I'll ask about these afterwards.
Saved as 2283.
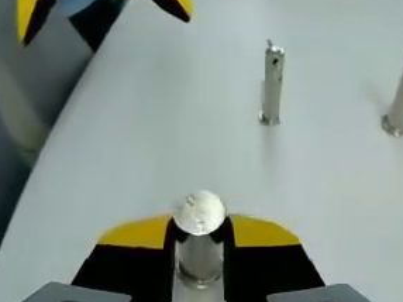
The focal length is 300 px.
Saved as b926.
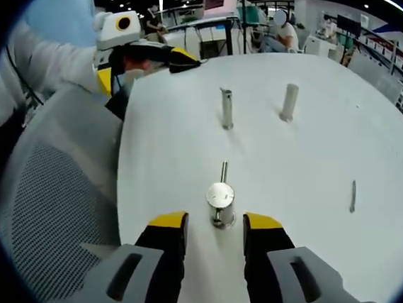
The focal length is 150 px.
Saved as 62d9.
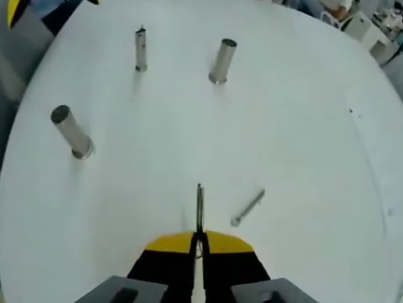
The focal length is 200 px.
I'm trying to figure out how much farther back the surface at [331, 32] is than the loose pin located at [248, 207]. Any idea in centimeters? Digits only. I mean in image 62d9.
34.2
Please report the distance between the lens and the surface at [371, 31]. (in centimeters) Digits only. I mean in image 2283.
31.8
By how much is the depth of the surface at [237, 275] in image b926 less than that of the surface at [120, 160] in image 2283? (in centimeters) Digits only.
11.5
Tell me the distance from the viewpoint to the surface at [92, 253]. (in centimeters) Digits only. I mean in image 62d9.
14.9
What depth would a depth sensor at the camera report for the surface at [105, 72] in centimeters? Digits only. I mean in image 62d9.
24.2
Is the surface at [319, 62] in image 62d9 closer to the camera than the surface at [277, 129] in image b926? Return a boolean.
false
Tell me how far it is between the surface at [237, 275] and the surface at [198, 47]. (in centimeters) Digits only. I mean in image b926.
204.9
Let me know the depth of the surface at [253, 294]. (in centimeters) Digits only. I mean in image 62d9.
5.1
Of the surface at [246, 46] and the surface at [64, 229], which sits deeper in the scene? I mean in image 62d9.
surface at [246, 46]
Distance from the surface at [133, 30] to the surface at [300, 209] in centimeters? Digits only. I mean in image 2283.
31.0
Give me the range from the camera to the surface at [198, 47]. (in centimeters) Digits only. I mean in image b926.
156.8
